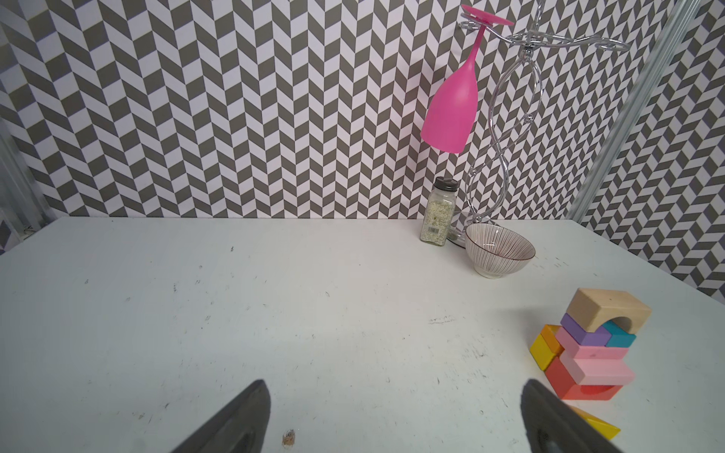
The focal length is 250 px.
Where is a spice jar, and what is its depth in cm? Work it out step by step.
Location: (441, 200)
Opposite edges: (426, 207), (453, 213)
Size in pixels = sqrt((453 - 426)**2 + (213 - 207)**2) = 28 px
Physical size ~ 5.0 cm
Depth = focal length * physical size / size in pixels = 250 * 5.0 / 28 = 44.6 cm
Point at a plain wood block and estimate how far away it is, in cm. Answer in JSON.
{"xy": [595, 305], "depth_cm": 24.2}
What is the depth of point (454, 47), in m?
0.476
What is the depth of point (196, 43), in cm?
36.3
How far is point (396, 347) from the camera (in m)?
0.289
